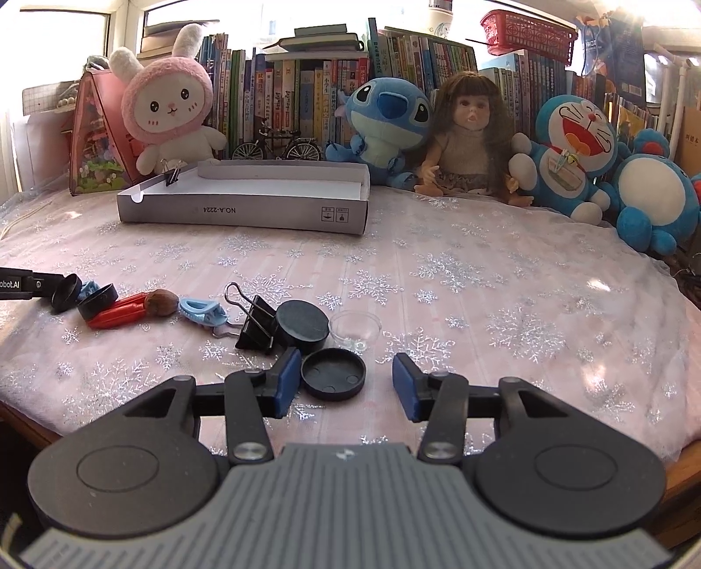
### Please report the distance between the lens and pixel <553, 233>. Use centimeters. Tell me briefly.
From where the picture was taken, pixel <553, 233> is about 37.5 centimeters away.

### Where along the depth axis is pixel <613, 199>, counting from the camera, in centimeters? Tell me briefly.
Pixel <613, 199> is at a depth of 44.6 centimeters.

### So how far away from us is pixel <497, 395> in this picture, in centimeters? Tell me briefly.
From the viewpoint of this photo, pixel <497, 395> is 8.3 centimeters away.

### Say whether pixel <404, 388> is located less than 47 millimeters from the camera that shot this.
no

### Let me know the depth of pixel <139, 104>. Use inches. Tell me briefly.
Seen from the camera, pixel <139, 104> lies at a depth of 15.5 inches.

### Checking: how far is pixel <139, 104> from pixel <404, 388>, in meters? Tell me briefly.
As the crow flies, pixel <139, 104> to pixel <404, 388> is 0.554 meters.

